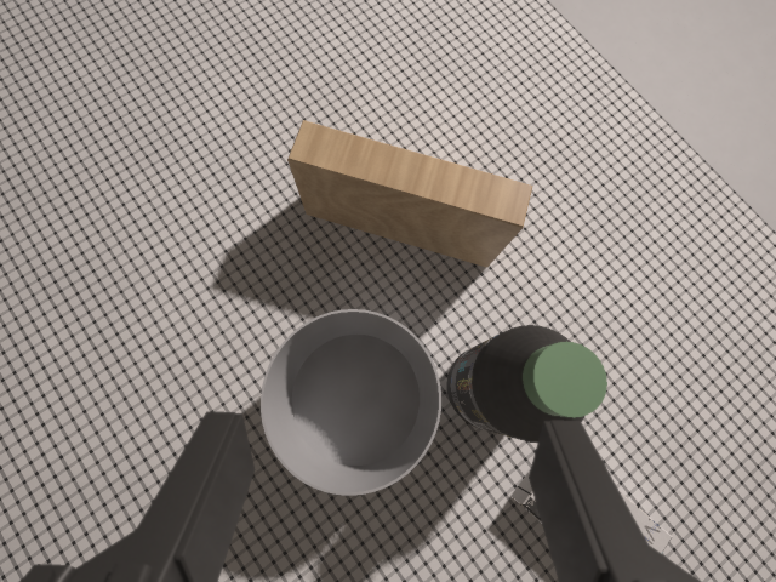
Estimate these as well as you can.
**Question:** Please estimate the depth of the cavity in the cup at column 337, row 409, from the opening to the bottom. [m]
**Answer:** roughly 0.07m

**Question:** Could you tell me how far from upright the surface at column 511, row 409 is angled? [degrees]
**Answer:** roughly 31 degrees

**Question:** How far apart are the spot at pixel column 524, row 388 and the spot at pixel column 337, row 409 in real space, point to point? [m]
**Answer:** roughly 0.14m

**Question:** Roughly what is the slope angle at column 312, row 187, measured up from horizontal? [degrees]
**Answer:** roughly 90 degrees

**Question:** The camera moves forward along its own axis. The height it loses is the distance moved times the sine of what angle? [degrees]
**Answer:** roughly 76 degrees

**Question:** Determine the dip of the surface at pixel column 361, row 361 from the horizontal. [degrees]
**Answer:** roughly 0 degrees

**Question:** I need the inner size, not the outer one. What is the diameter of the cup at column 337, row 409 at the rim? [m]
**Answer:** roughly 0.09m

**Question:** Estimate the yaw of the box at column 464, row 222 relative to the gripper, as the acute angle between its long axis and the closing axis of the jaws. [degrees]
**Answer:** roughly 15 degrees

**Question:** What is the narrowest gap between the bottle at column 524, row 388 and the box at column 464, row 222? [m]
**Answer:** roughly 0.06m

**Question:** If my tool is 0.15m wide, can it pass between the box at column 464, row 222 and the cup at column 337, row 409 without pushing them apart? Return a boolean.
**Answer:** false

